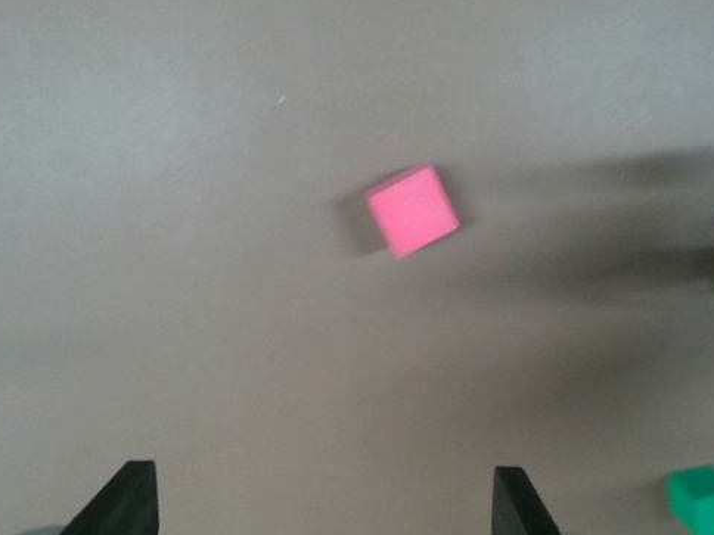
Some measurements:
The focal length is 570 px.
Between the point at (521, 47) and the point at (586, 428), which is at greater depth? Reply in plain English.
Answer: The point at (586, 428), by depth.
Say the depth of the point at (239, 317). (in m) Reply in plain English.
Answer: It's 0.568 m away.
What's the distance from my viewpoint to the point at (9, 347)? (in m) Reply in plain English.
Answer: 0.566 m or so.
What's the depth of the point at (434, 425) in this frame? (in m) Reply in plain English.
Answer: 0.602 m, roughly.
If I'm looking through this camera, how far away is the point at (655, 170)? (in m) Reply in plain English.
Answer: 0.554 m or so.
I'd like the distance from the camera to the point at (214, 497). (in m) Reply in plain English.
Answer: 0.610 m from the camera.
